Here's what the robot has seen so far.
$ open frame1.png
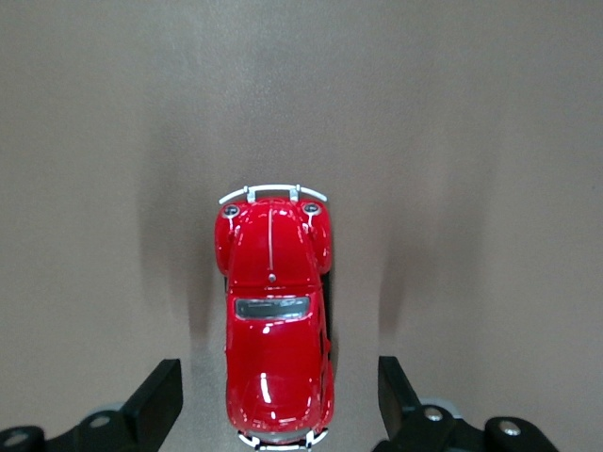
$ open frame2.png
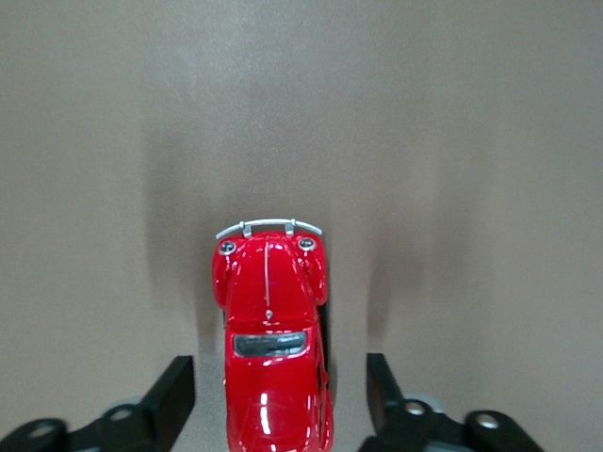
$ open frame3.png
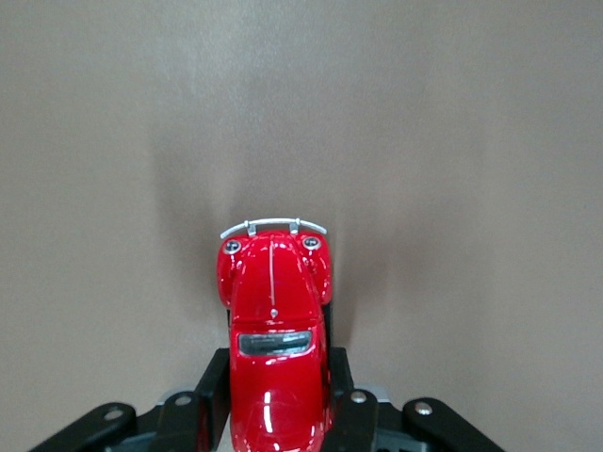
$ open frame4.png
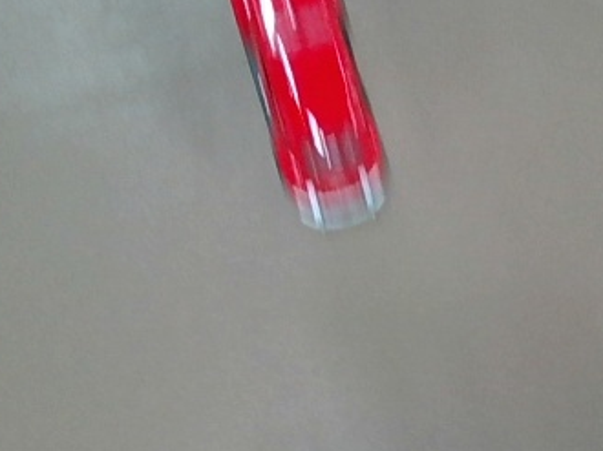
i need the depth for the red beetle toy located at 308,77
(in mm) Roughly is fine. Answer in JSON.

{"value_mm": 302}

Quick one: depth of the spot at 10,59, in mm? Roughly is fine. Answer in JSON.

{"value_mm": 327}

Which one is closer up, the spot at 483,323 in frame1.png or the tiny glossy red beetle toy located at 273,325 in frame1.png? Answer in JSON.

{"value": "tiny glossy red beetle toy located at 273,325 in frame1.png"}

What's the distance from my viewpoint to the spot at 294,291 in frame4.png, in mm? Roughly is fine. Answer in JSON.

{"value_mm": 328}

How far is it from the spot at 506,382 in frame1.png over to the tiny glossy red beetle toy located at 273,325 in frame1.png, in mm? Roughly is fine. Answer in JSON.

{"value_mm": 119}

